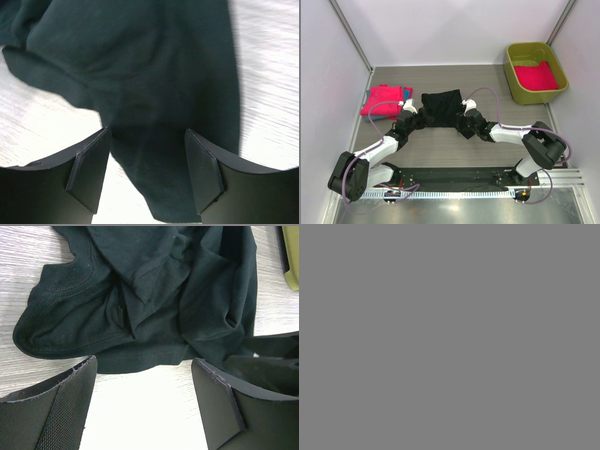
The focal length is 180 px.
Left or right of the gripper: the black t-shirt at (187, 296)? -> right
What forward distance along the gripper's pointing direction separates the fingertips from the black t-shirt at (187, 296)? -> 11.8 cm
